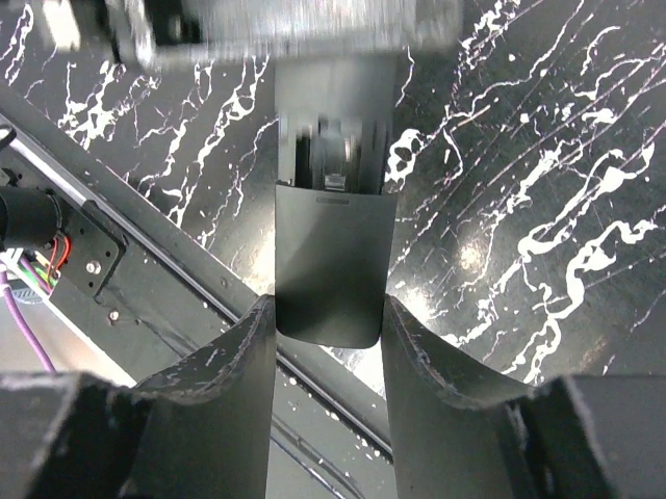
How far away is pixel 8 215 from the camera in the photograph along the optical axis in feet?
1.222

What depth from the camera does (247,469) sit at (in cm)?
8.3

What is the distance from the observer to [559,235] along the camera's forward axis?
31.8 cm

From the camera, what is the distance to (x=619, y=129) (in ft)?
0.992

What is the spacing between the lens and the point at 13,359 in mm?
470

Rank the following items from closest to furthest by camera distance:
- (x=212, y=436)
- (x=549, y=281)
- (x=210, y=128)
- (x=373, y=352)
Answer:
1. (x=212, y=436)
2. (x=549, y=281)
3. (x=373, y=352)
4. (x=210, y=128)

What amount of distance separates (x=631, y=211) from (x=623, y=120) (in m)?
0.069

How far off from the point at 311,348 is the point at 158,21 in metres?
0.317

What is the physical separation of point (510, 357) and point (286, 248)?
0.271m

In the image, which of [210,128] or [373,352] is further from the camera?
[210,128]

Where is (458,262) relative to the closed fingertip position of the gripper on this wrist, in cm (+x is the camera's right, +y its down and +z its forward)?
(10.3, -1.2, 18.9)

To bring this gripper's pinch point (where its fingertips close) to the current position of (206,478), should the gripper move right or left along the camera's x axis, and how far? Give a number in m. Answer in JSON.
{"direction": "left", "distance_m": 0.019}

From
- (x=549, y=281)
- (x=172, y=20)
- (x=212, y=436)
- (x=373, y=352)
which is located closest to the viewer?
(x=212, y=436)

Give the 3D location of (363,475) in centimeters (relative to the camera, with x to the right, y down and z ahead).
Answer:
(2.4, 20.4, 37.1)

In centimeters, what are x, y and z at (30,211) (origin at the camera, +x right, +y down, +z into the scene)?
(-29.9, -4.1, 39.3)

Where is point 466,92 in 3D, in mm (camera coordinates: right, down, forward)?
(105, -131, 328)

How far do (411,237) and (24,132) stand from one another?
17.36 inches

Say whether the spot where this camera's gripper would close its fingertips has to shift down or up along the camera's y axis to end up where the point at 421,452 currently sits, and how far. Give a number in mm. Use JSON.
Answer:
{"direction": "down", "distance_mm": 18}

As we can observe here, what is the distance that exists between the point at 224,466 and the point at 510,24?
1.195 feet

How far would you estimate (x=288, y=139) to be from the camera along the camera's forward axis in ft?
0.415

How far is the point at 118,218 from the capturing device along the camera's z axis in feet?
1.393

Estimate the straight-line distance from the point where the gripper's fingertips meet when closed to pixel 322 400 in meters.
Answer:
0.259

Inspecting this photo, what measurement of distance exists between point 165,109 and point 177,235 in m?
0.125

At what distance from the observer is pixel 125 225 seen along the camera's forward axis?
42.3 centimetres

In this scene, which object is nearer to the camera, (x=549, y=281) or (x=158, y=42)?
(x=158, y=42)

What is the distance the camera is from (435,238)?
34.2cm

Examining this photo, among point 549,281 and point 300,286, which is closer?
point 300,286
